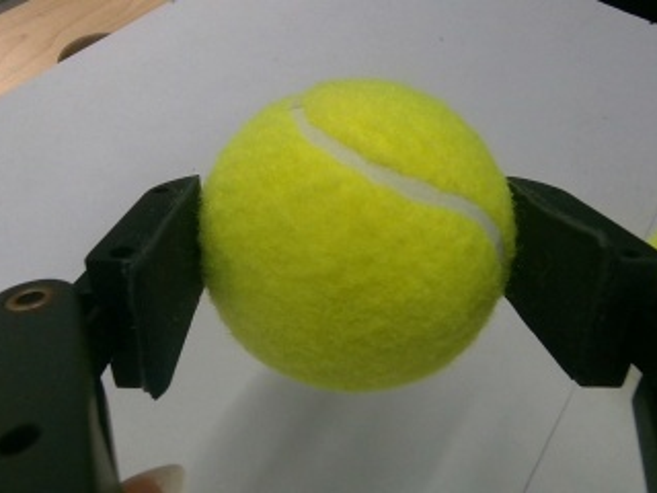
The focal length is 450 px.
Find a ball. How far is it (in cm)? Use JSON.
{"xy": [358, 235], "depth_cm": 6.3}
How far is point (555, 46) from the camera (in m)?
0.282
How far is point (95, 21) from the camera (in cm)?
30.5
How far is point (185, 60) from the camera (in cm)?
25.4
